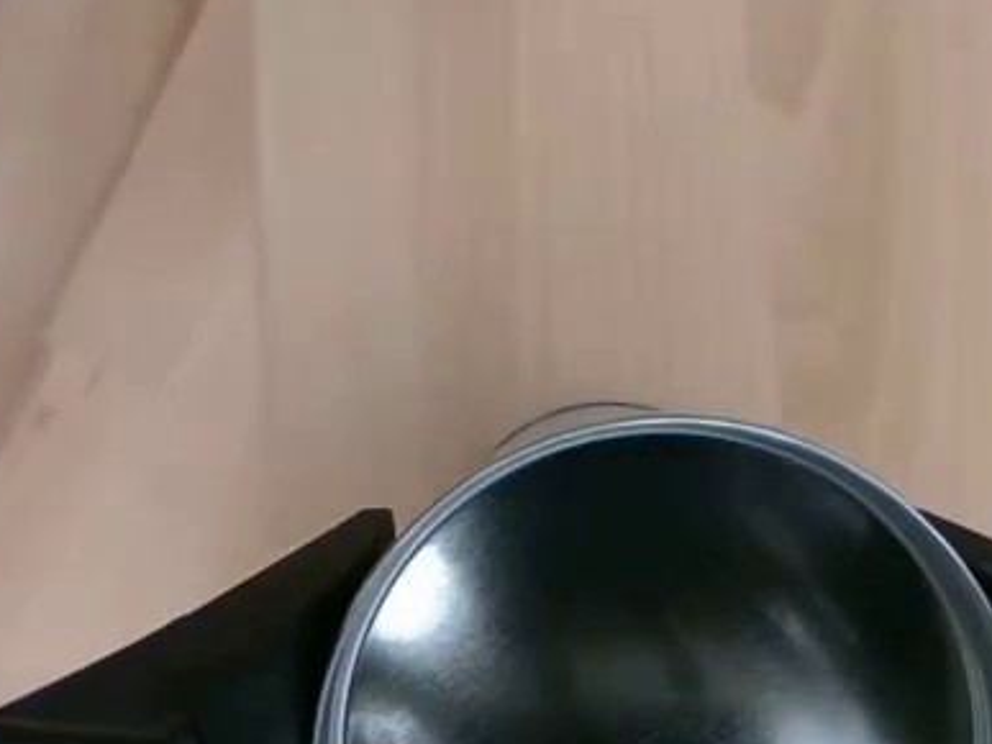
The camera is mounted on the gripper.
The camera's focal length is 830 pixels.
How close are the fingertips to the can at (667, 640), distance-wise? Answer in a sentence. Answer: The fingertips are 2.3 cm from the can at (667, 640).
